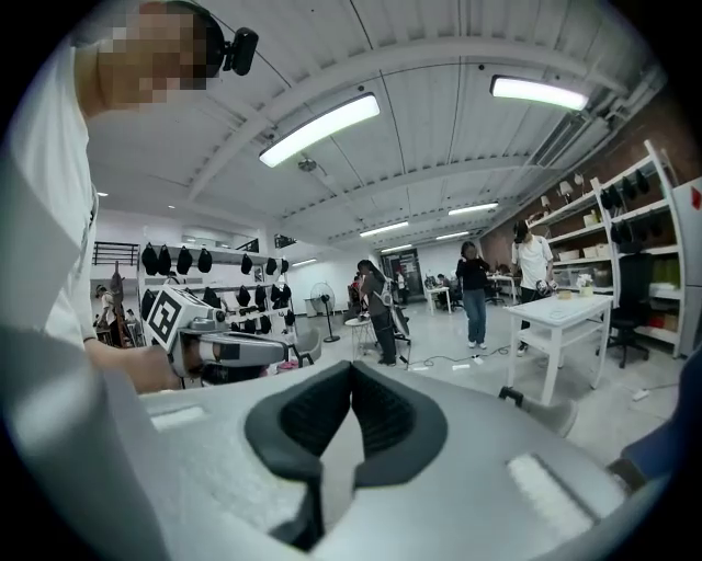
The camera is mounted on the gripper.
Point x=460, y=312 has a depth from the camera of 3988 millimetres.
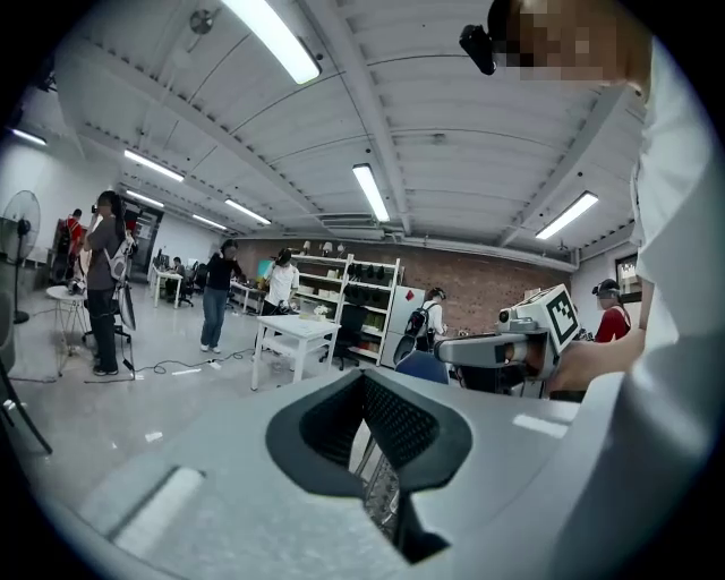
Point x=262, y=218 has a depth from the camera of 3530 millimetres.
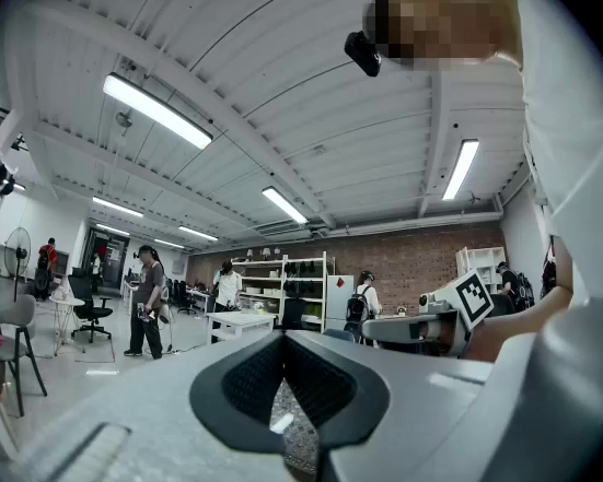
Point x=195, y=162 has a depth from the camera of 2059 millimetres.
